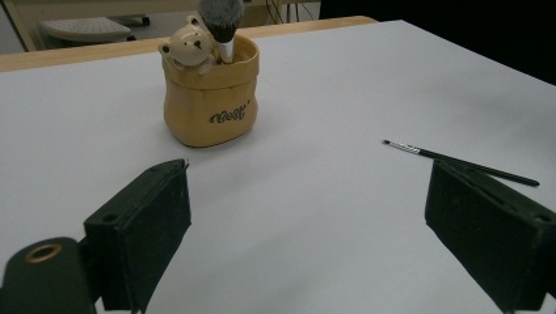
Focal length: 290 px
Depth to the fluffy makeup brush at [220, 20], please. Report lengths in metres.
It's about 0.156 m away.
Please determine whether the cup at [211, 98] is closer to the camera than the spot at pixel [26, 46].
yes
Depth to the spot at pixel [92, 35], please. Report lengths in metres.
1.506 m, roughly.
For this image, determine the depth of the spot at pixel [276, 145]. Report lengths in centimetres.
Approximately 27.1 cm.
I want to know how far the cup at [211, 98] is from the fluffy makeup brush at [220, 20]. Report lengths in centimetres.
roughly 7.7 cm
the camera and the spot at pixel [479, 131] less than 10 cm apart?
no
